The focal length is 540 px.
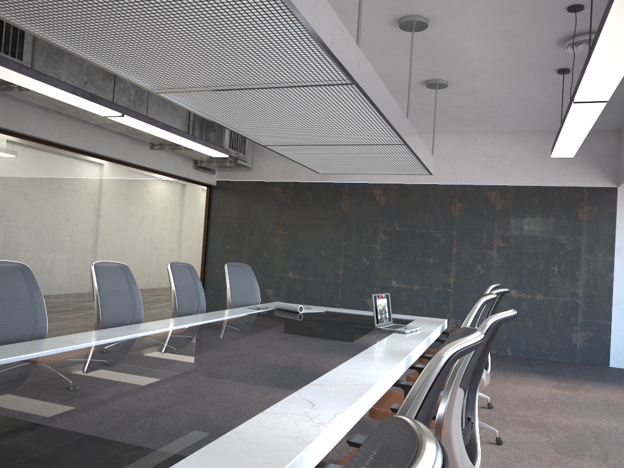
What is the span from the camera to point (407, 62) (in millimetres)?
5569

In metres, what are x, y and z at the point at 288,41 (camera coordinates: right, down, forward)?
(-0.11, -0.90, 2.54)

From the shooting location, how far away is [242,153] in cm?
808

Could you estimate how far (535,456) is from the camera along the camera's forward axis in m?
3.82

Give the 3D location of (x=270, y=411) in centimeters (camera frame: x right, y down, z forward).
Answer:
(-15, 64, 196)

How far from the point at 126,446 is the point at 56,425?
0.30m

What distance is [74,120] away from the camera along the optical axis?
6.64 metres

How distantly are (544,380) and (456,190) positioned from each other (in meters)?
3.21

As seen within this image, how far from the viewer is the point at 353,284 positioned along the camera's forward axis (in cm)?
892

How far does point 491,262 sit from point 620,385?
244 cm

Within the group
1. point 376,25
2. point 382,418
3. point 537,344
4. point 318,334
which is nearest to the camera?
point 382,418

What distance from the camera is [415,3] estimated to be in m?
4.28

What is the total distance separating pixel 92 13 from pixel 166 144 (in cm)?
512

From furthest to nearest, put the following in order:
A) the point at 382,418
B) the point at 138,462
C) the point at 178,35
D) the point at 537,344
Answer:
the point at 537,344, the point at 382,418, the point at 178,35, the point at 138,462

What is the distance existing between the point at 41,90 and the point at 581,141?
4.48 metres

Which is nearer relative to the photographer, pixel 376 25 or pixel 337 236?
pixel 376 25

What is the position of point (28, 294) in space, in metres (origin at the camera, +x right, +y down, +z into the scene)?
(-1.74, 0.37, 3.31)

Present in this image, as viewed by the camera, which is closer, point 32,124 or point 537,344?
point 32,124

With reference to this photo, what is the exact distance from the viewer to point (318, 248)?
9160mm

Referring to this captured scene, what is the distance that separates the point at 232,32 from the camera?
2.47 m

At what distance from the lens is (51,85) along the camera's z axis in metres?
4.12

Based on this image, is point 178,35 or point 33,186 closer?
point 178,35

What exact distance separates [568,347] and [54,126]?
24.5ft
